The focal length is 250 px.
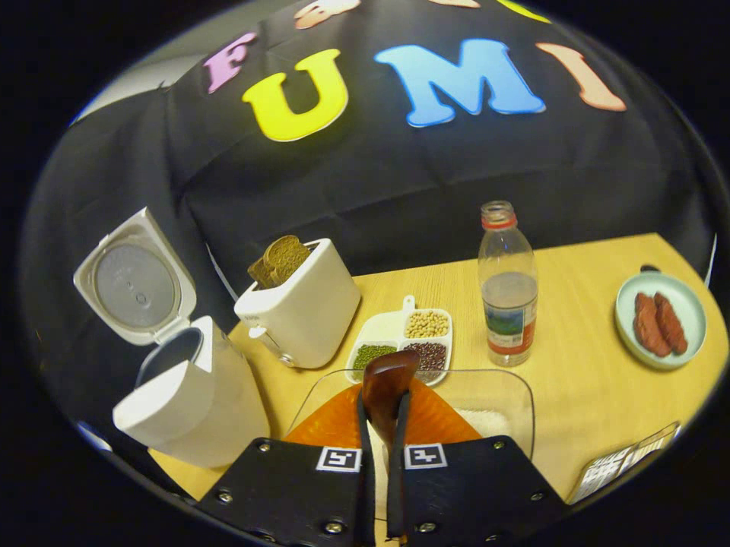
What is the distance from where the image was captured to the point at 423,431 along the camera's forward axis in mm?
82

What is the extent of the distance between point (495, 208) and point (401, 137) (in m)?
0.443

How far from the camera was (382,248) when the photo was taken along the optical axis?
2.226 ft

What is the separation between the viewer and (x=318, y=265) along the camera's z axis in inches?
16.31

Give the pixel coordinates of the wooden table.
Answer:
(591,380)

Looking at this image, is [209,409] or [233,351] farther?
[233,351]

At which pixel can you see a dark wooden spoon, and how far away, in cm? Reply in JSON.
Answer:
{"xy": [388, 380], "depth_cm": 10.4}

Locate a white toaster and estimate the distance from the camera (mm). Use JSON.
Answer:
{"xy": [303, 311], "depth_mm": 365}

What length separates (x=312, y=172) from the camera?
1.985 ft

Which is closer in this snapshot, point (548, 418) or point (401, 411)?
point (401, 411)

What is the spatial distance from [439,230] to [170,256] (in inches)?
23.71

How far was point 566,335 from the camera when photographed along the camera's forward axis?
24.8cm

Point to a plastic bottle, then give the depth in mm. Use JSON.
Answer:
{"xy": [508, 296], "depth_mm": 206}

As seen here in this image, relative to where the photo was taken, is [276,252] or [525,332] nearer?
[525,332]

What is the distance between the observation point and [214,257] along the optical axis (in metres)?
0.847

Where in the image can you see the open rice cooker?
[188,399]

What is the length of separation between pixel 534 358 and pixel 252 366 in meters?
0.537

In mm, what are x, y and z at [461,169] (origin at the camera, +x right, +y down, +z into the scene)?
(222, -281, 497)

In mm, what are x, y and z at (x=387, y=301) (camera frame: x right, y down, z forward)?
(46, 65, 504)

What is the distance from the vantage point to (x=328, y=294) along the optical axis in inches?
16.93

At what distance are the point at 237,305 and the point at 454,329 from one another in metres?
0.352

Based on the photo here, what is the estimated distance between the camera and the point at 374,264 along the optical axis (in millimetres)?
714

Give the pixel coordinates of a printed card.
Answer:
(622, 460)
